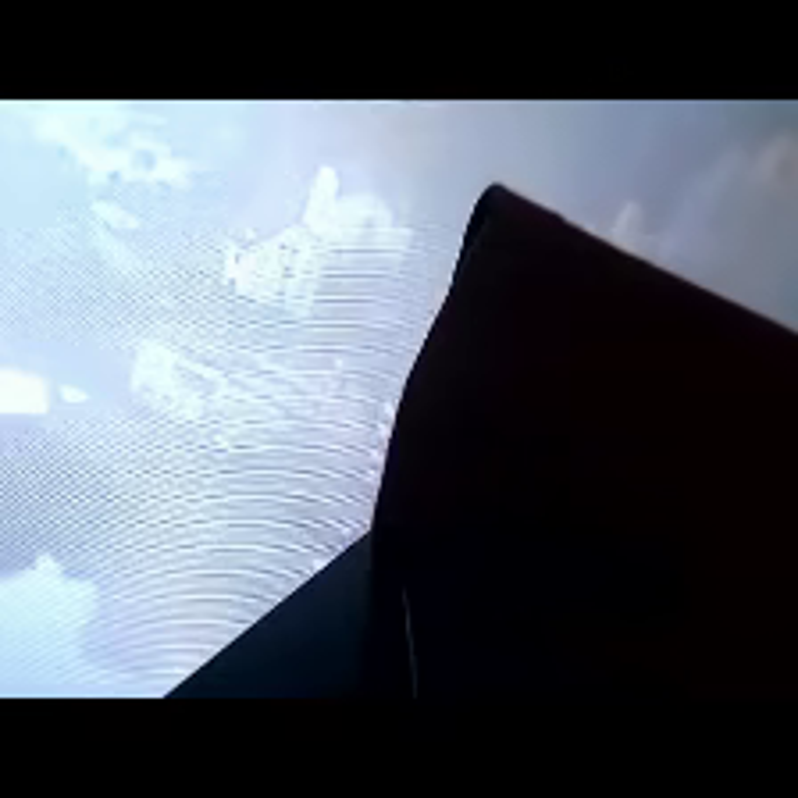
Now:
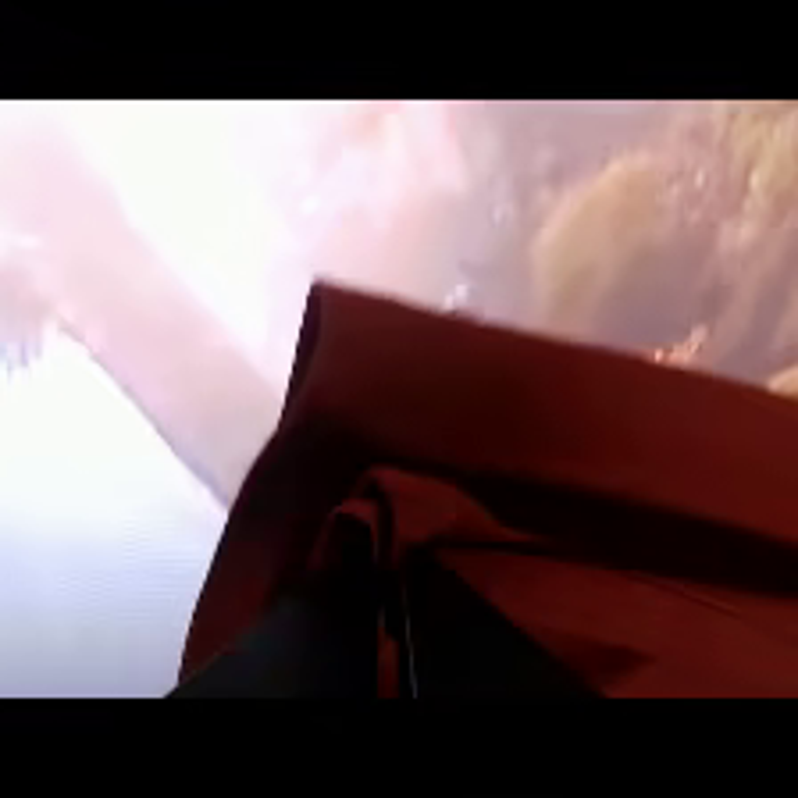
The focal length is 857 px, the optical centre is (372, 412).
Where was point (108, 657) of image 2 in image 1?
out of view
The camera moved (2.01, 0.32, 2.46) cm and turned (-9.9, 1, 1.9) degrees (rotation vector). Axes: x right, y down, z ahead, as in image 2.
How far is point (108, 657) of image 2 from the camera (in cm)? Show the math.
In image 1: out of view, so can't triangulate
Estimated depth ≈ 22.4 cm
